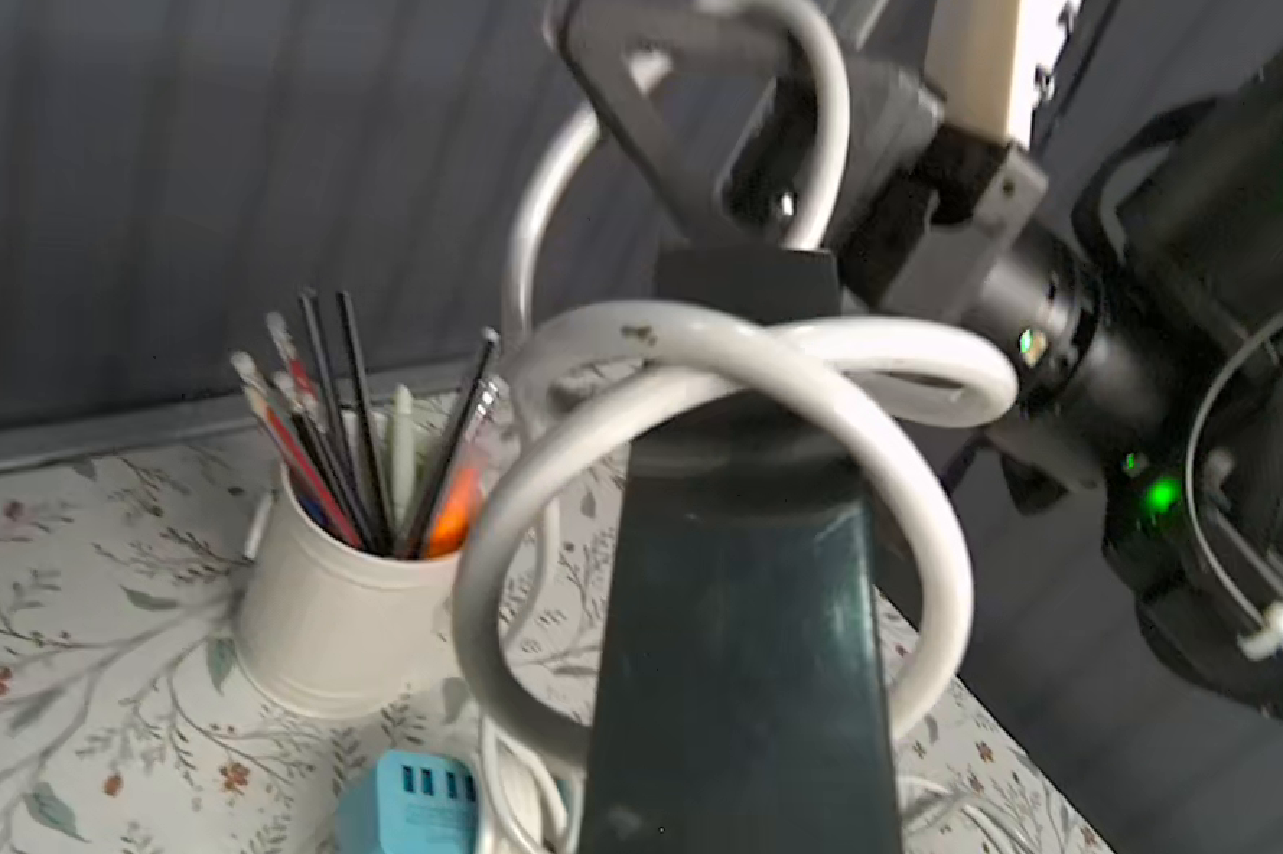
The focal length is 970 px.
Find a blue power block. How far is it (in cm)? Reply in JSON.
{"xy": [407, 814], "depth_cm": 40.4}
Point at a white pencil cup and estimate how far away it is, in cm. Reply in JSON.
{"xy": [341, 634], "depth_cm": 44.8}
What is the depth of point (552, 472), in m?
0.12
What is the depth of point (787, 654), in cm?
10.1
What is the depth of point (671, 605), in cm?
10.6
